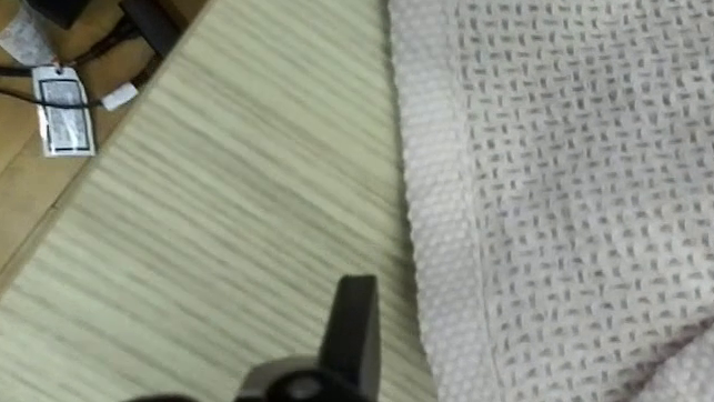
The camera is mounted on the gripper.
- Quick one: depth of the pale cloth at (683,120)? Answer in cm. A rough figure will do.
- 20 centimeters
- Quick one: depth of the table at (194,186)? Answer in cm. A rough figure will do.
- 20 centimeters
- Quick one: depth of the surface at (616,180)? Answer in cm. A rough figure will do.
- 20 centimeters
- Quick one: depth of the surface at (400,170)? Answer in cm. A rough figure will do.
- 21 centimeters
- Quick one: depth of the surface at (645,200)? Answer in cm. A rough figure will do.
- 20 centimeters
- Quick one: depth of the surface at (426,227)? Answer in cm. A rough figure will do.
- 21 centimeters
